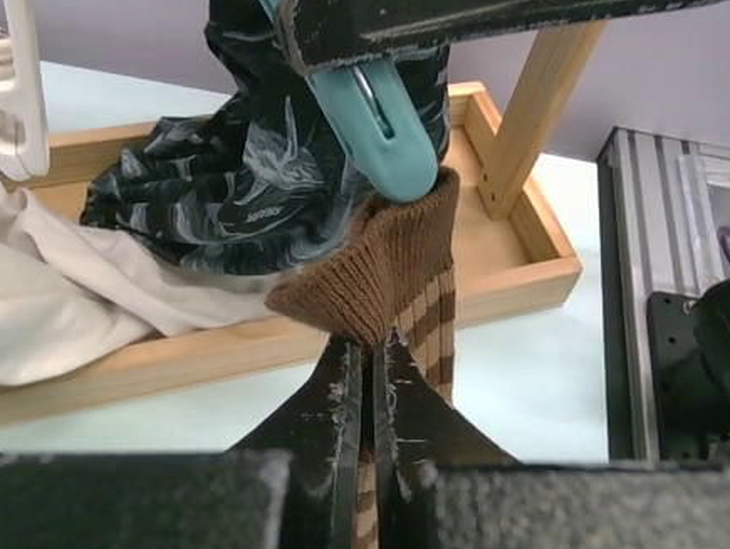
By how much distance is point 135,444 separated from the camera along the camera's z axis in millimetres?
465

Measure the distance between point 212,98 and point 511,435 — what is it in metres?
0.443

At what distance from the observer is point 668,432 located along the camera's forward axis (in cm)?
49.8

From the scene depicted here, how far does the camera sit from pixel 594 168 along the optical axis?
2.184 feet

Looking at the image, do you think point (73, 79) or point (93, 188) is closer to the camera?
point (93, 188)

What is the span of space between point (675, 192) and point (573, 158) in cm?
12.4

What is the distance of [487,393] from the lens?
0.512 metres

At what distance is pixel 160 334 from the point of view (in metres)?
0.468

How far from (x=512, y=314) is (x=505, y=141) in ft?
0.485

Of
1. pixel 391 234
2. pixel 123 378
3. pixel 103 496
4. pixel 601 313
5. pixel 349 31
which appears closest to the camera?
pixel 103 496

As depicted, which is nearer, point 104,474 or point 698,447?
point 104,474

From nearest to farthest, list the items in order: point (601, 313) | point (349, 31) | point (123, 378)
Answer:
point (349, 31) → point (123, 378) → point (601, 313)

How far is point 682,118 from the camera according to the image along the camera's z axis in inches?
26.39

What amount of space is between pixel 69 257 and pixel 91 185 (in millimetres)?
103

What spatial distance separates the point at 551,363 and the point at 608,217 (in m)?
0.182

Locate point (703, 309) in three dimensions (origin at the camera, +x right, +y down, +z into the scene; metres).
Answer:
(0.229, 0.023, 0.436)

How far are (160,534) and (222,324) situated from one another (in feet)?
1.475

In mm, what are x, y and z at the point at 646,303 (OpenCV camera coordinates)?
(246, 24, 566)

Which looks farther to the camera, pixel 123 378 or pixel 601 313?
pixel 601 313

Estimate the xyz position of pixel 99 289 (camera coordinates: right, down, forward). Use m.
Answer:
(-0.183, 0.010, 0.450)

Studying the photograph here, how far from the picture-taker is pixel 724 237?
0.612m

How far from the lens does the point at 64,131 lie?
2.054 ft

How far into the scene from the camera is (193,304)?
0.470 metres
